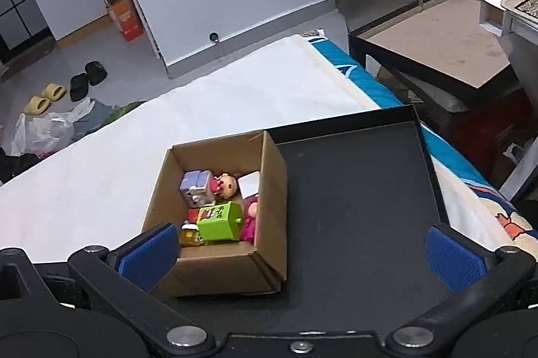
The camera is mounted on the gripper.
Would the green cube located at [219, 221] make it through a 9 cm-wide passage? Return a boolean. True
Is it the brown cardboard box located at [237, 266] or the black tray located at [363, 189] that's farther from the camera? The black tray
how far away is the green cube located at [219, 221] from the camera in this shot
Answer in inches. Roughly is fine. 19 in
